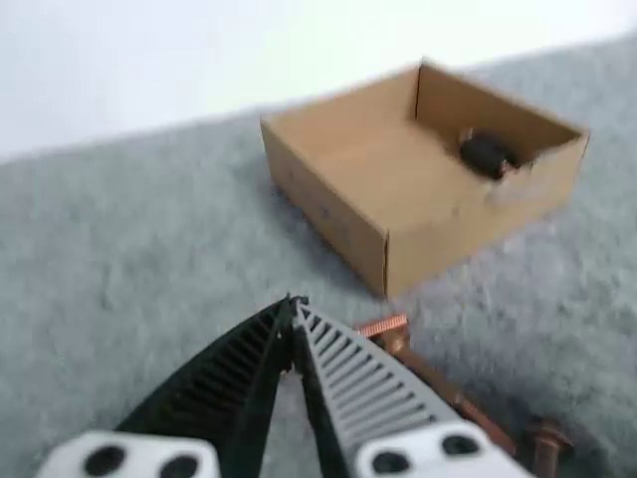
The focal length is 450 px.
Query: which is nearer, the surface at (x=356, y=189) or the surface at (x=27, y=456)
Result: the surface at (x=27, y=456)
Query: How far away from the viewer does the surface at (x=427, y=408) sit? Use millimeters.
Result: 90 mm
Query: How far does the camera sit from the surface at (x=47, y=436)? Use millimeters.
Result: 211 mm
